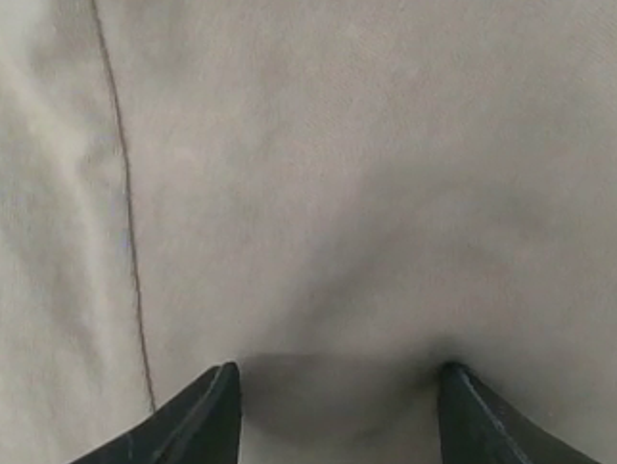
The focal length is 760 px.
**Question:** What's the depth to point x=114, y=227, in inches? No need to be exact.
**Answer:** ~6 in

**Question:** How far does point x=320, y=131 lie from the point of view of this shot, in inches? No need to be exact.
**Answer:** ~6 in

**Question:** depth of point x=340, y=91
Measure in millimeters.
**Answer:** ~145 mm

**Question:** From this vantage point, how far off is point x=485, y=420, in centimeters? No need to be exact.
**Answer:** ~11 cm

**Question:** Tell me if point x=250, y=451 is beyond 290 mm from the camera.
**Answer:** No

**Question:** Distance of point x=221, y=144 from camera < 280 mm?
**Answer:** Yes

